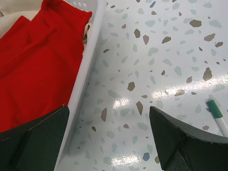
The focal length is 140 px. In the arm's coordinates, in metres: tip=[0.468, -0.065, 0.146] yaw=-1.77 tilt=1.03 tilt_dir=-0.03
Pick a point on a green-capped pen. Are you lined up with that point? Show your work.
Green-capped pen: at (217, 118)
Spot straight below the gripper: (128, 109)
Gap right in the picture ≈ 0.152 m
Gap up in the picture ≈ -0.014 m
Picture right, in the arm's axes = (cos(yaw), sin(yaw)) = (cos(-1.77), sin(-1.77)) = (-0.198, -0.980)
Picture up, in the arm's axes = (-sin(yaw), cos(yaw)) = (0.980, -0.198)
Move = gap right · picture right + gap up · picture up = 0.152 · (-0.198, -0.980) + (-0.014) · (0.980, -0.198) = (-0.044, -0.146) m
Goal = tip + move = (0.468, -0.065) + (-0.044, -0.146) = (0.424, -0.211) m
Distance to move = √((-0.044)² + (-0.146)²) = 0.152 m
Lined up (within 0.02 m)? 0.152 ≥ 0.02, so no
